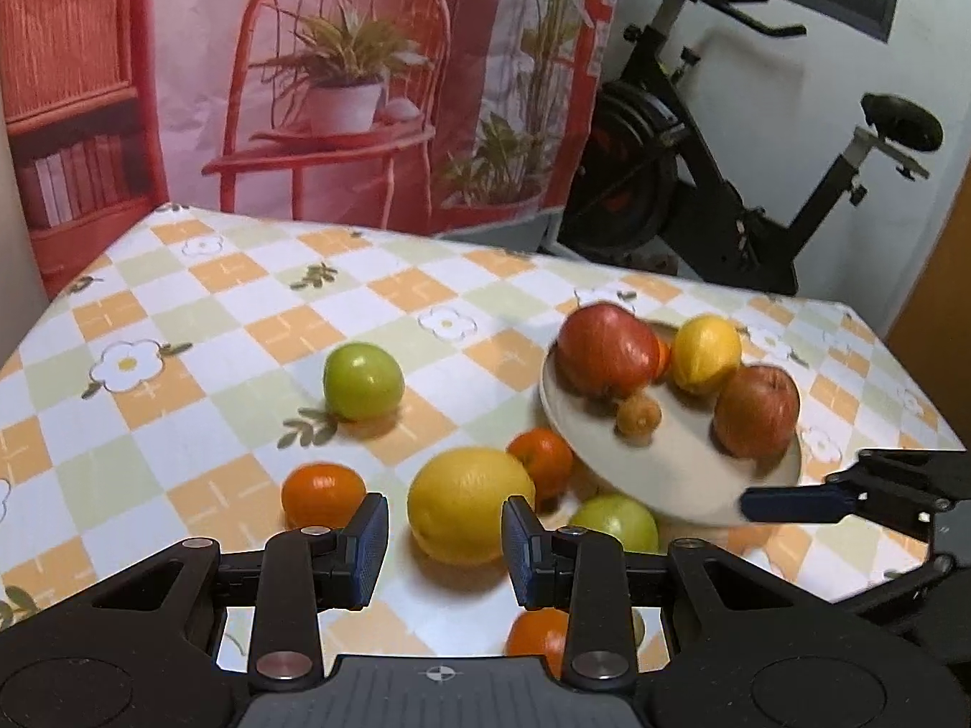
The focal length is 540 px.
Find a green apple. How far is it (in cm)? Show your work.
Location: (363, 380)
Edges: (358, 341), (368, 425)
Apparent size = √((368 - 358)² + (425 - 341)²) = 85 px
Physical size ≈ 4.8 cm
Depth = focal length · physical size / apparent size = 540 · 4.8 / 85 = 30.5 cm
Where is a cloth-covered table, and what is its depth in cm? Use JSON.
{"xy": [222, 296], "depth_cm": 39.8}
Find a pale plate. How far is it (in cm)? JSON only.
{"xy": [654, 469], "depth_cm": 31.2}
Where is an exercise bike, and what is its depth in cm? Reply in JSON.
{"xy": [703, 197], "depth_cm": 117.7}
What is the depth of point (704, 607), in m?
0.070
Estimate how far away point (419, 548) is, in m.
0.259
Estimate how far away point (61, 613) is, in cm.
6.1
